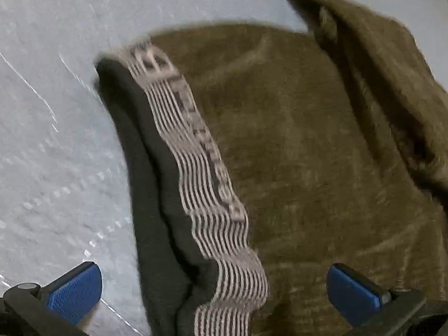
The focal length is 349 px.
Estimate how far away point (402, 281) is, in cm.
21.4
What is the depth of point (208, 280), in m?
0.161
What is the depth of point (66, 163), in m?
0.178
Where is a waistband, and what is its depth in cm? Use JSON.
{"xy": [207, 196], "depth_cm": 18.0}
